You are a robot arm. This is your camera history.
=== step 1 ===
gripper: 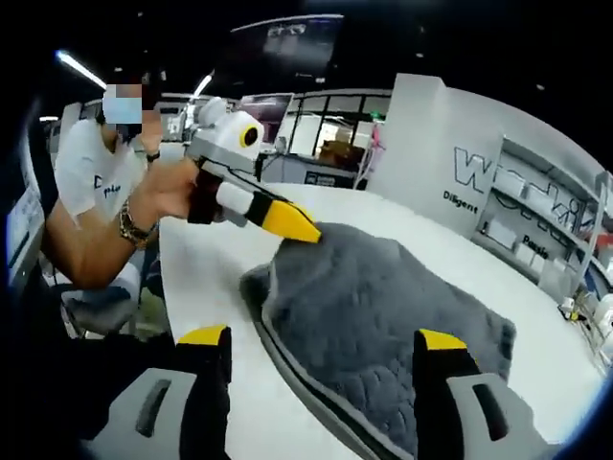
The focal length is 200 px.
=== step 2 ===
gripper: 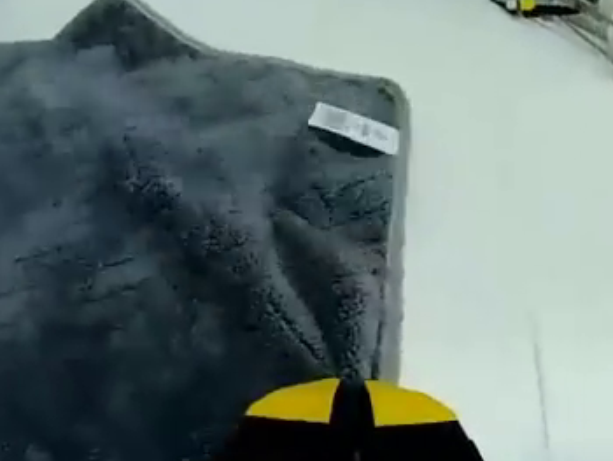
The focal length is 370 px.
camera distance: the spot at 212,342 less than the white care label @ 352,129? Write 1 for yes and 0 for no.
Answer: 1
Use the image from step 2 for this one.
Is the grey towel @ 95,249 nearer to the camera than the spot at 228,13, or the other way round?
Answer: Closer: the grey towel @ 95,249
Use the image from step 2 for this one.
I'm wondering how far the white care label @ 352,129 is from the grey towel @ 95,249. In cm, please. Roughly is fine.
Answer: Best guess: 15 cm.
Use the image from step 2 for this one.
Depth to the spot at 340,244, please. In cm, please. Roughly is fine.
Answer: About 15 cm from the camera.
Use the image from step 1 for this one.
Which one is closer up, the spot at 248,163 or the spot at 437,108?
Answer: The spot at 248,163, it seems.
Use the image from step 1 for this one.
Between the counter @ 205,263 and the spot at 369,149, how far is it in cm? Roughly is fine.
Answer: Just about 294 cm.
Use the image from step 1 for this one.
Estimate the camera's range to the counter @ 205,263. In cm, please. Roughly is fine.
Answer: About 24 cm.
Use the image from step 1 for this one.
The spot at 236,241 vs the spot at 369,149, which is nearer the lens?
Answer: The nearer one is the spot at 236,241.
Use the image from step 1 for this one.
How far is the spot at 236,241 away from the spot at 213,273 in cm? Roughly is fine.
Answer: My estimate is 9 cm.
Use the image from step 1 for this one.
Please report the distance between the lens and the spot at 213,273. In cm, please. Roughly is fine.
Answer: Around 23 cm.
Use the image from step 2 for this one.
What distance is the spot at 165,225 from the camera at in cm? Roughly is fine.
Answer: 15 cm, roughly.
